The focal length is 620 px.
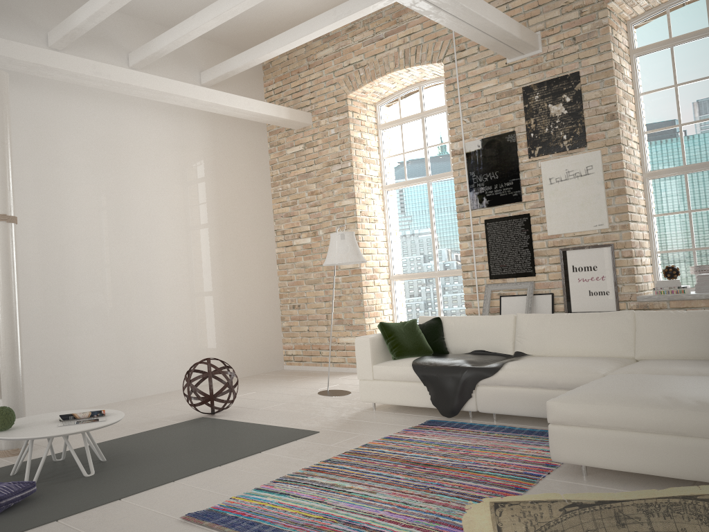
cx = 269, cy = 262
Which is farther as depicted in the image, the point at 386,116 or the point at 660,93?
the point at 386,116

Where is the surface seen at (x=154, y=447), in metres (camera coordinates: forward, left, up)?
(4.73, 0.88, -1.42)

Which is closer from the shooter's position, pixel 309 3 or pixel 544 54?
pixel 544 54

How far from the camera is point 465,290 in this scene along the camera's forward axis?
7174 millimetres

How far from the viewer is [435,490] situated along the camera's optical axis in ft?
10.8

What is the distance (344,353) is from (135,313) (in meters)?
2.88

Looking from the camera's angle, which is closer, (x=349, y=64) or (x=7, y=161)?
(x=7, y=161)

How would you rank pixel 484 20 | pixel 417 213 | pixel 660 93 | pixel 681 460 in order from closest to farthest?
pixel 681 460
pixel 484 20
pixel 660 93
pixel 417 213

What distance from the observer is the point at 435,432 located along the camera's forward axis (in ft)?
15.0

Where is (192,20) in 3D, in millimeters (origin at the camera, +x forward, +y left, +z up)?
(6835, 848, 2683)

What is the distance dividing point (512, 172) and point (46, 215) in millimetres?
5137

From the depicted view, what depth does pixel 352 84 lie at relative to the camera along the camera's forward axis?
326 inches

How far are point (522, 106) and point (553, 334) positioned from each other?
109 inches

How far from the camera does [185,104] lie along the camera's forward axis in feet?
24.6

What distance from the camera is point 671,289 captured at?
5.75 meters

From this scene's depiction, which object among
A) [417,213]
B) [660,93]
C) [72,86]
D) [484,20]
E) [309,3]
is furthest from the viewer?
[417,213]

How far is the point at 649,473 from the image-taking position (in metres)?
3.09

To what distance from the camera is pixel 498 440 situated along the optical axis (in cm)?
423

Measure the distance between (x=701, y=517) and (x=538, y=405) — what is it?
2.14 metres

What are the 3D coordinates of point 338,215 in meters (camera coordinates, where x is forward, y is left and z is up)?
(8.48, -0.95, 0.65)

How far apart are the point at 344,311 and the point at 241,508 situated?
5.36 m

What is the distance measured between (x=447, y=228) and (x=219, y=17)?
3891 mm

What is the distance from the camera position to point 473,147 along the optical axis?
7.05 meters
